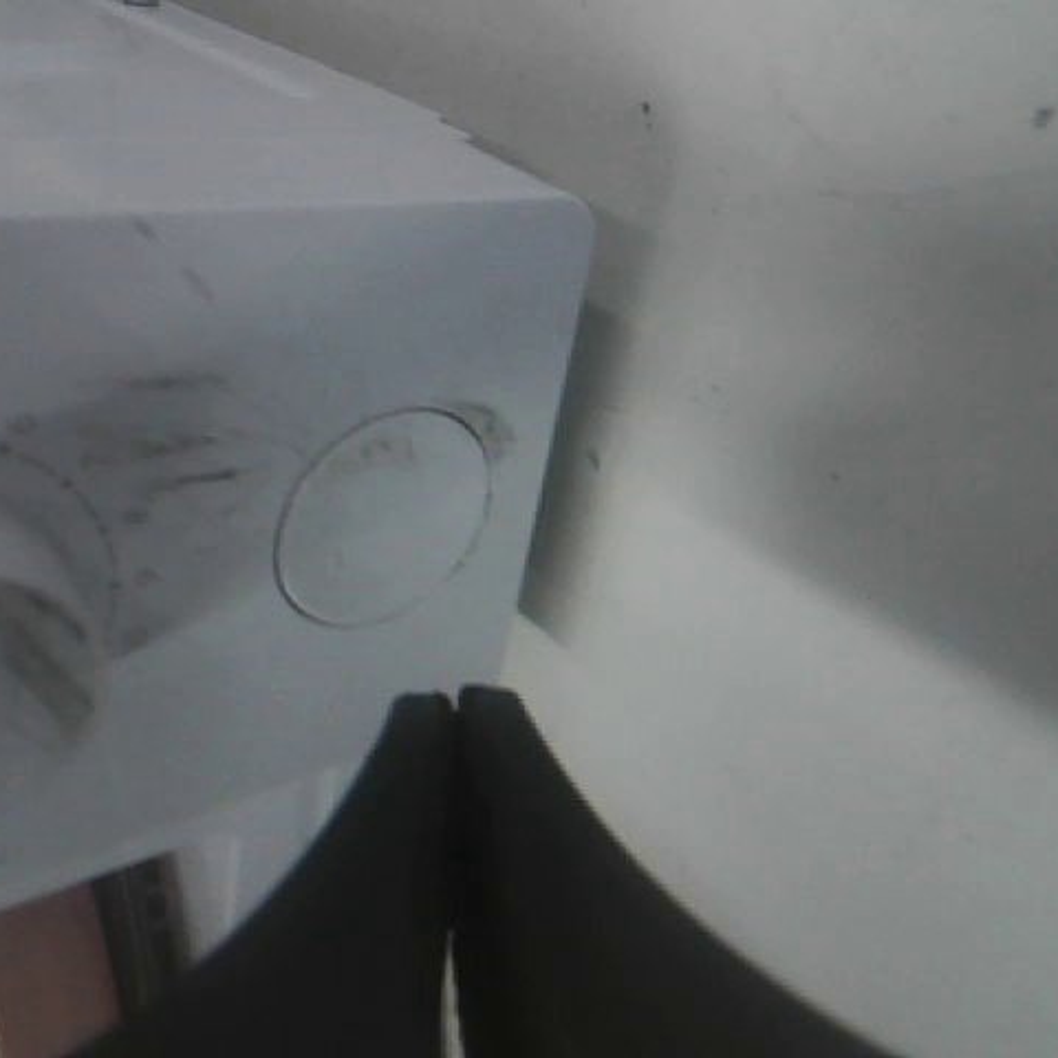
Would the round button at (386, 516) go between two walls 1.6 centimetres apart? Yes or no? no
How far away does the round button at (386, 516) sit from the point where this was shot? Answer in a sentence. The distance from the camera to the round button at (386, 516) comes out to 15.5 centimetres.
